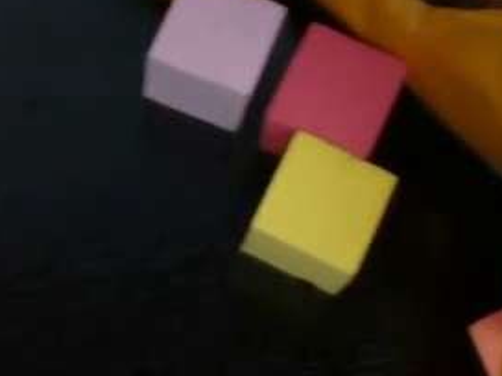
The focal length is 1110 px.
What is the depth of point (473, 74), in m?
0.346
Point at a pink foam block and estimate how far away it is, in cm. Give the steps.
Position in the image: (218, 34)
Endpoints: (158, 28), (261, 71)
Span in pixels = √((261 - 158)² + (71 - 28)²) = 112 px
Physical span ≈ 3.8 cm
Depth = focal length × physical span / span in pixels = 1110 × 3.8 / 112 = 37.7 cm
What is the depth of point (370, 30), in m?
0.387
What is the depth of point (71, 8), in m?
0.416
